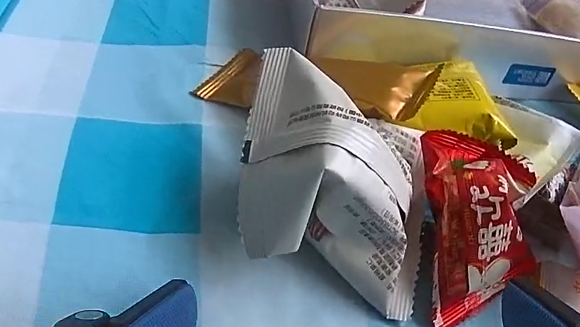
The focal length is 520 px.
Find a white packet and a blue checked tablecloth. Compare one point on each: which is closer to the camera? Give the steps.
White packet: at (324, 179), depth ≈ 15.4 cm
Blue checked tablecloth: at (86, 165), depth ≈ 18.4 cm
Depths: 15.4 < 18.4
Closer: white packet
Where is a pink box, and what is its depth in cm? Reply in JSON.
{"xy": [492, 32], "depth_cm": 25.1}
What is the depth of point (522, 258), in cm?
18.8
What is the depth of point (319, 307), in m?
0.172
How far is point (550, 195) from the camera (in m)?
0.198
